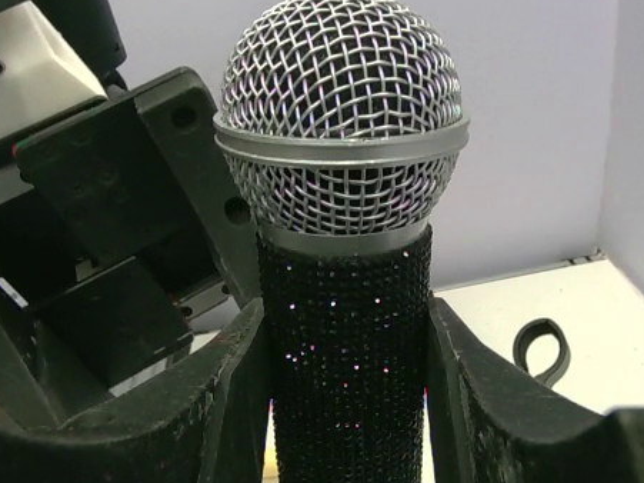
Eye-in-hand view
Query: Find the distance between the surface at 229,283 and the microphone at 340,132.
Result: 10.2 cm
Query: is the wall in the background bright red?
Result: No, it's a pale grey.
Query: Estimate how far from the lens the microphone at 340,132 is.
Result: 9.7 cm
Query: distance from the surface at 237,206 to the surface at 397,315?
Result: 8.3 cm
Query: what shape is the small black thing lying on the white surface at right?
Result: a loop with a short tail
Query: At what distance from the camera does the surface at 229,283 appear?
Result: 18.7 cm
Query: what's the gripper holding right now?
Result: a black sparkly microphone
